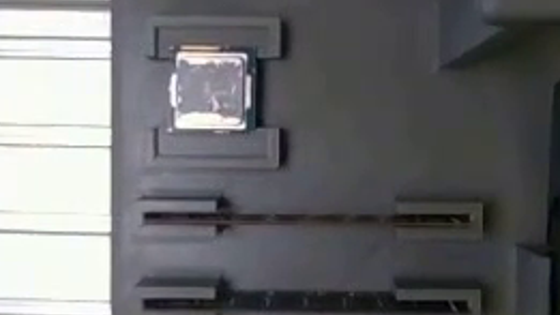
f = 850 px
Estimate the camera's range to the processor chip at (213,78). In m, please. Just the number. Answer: 0.36
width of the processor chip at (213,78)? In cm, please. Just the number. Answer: 3
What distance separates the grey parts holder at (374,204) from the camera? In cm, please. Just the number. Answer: 37
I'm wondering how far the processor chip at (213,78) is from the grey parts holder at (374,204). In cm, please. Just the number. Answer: 9
